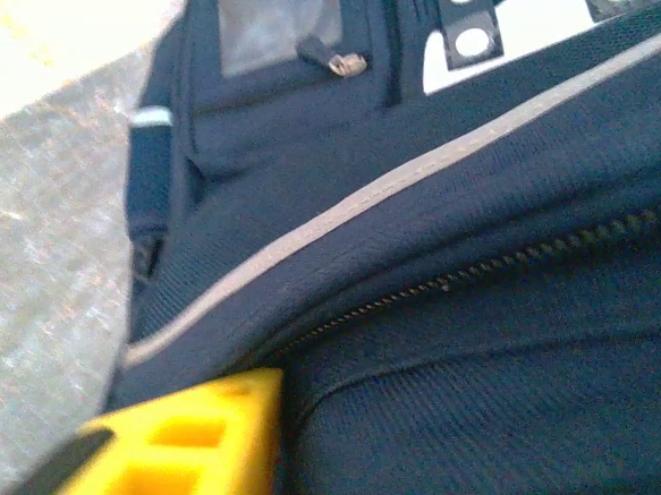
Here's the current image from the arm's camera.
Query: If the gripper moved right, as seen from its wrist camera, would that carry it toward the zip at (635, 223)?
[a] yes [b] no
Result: a
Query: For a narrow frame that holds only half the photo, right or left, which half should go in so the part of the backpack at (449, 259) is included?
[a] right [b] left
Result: a
